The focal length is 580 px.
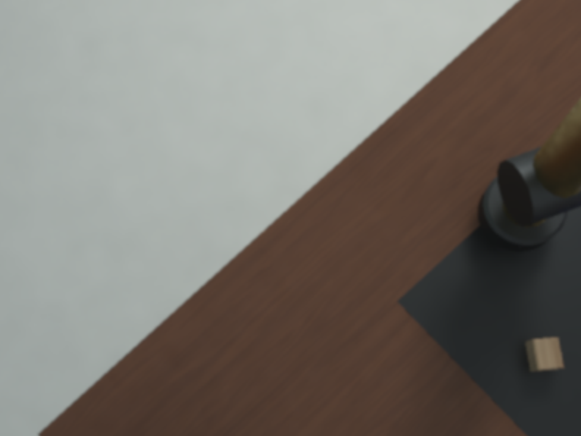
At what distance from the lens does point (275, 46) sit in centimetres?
152.6

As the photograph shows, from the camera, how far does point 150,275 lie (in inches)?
53.92

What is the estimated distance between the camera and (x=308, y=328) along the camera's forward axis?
606mm

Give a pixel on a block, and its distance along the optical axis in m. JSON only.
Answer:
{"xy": [545, 354], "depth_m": 0.556}

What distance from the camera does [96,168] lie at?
4.807 feet

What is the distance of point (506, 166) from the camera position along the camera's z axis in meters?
0.52

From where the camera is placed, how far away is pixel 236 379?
23.45 inches
